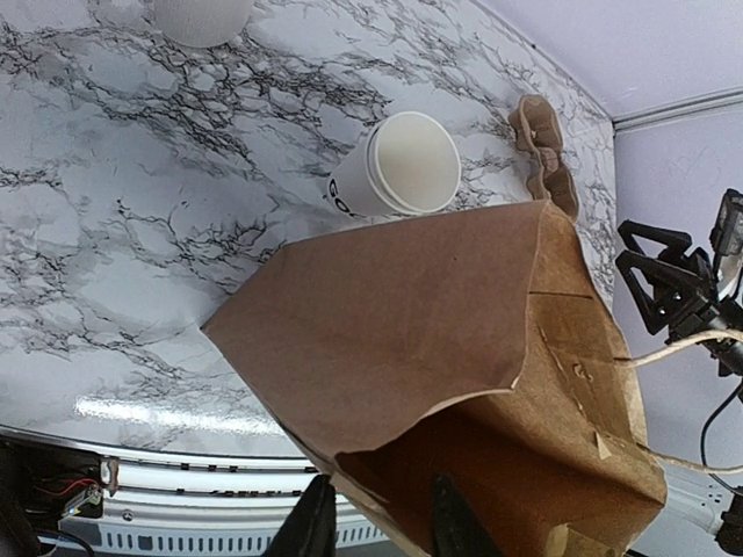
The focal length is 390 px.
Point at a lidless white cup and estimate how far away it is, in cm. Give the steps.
Position in the image: (403, 168)
Opposite edges: (390, 117), (395, 212)
Size in pixels = √((395 - 390)² + (212 - 117)²) = 95 px
Actual size ≈ 7.9 cm
Depth = focal length × actual size / size in pixels = 390 × 7.9 / 95 = 32.4 cm
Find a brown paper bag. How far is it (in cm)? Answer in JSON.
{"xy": [419, 348], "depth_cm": 13.9}
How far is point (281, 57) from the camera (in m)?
0.38
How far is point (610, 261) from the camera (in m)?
0.73
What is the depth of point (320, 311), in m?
0.21
